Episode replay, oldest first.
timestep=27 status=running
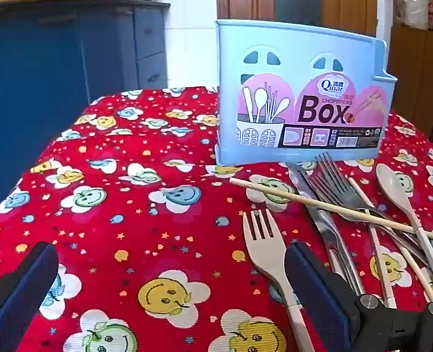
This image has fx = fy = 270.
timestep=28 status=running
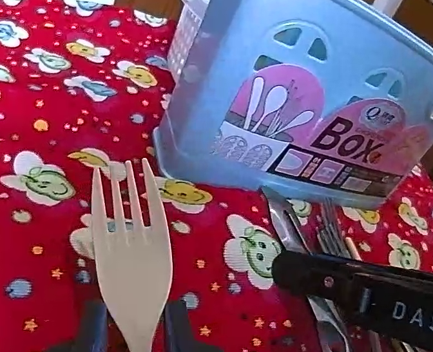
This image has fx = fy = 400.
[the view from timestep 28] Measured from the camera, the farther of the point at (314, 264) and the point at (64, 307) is the point at (314, 264).
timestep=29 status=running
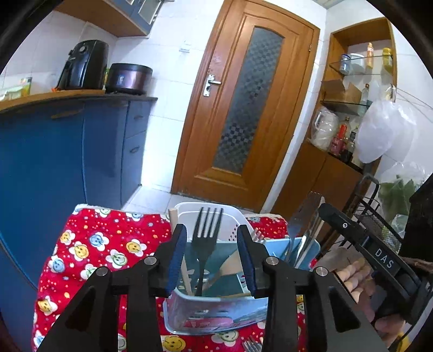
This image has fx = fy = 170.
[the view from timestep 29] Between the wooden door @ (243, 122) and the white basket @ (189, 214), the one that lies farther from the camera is the wooden door.
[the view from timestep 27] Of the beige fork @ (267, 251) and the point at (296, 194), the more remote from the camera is the point at (296, 194).
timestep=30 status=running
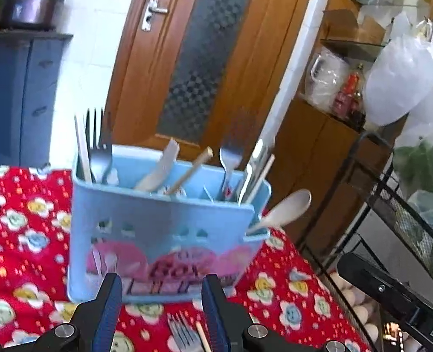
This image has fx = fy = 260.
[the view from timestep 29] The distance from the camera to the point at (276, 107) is 45.4 inches.
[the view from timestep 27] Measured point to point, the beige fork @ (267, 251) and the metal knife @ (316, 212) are 2.0 inches apart.
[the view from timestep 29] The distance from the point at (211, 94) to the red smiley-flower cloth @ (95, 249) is 47.5 inches.
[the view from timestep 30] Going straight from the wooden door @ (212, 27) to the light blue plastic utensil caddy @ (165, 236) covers 51.6 inches.
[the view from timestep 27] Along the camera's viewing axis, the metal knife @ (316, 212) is 7.5 inches out.
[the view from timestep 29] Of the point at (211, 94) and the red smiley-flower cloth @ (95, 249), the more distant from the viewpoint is the point at (211, 94).
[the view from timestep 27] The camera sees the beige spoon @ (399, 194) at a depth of 8.3 inches.
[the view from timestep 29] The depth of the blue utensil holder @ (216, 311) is 4.4 inches.
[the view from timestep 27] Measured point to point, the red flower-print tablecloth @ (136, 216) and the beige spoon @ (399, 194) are 9.1 inches apart.
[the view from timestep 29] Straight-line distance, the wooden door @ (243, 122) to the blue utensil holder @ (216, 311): 50.6 inches.
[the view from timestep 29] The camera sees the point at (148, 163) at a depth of 53.2 inches.
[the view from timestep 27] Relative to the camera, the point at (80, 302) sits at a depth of 5.0 inches.
